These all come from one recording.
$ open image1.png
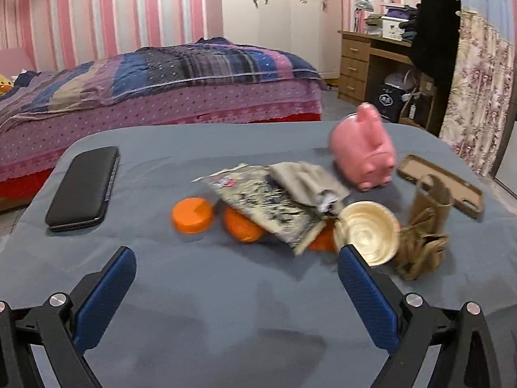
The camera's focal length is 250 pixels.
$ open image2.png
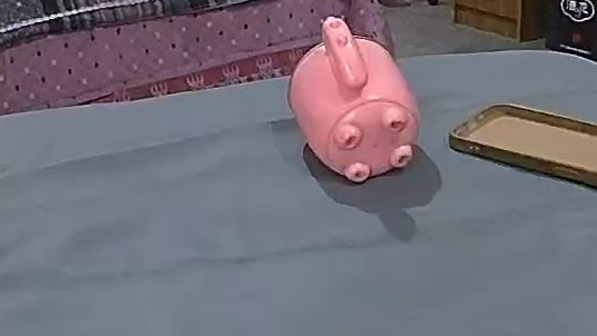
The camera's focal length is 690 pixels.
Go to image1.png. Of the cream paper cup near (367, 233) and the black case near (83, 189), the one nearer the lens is the cream paper cup.
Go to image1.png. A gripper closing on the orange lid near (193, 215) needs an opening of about 41mm.
